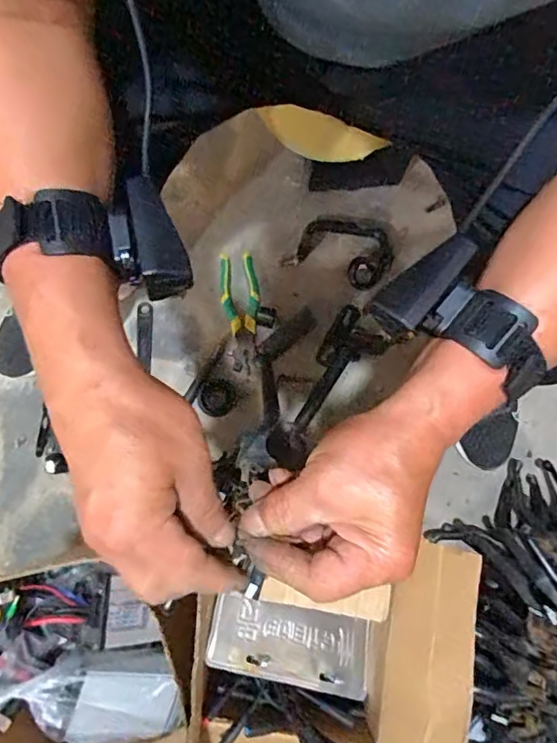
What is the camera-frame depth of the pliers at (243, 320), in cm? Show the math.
Edges: (243, 253), (250, 375)
Real span across the line of sight ≈ 18.9 cm
Span in pixels = √((250 − 243)² + (375 − 253)²) = 122 px
Focal length ≈ 520 px
Depth = focal length × real span / span in pixels = 520 × 18.9 / 122 = 80.6 cm
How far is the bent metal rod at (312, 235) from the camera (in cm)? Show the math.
Edges: (301, 235), (391, 265)
Real span across the line of sight ≈ 15.3 cm
Span in pixels = √((391 − 301)² + (265 − 235)²) = 95 px
Depth = focal length × real span / span in pixels = 520 × 15.3 / 95 = 83.7 cm
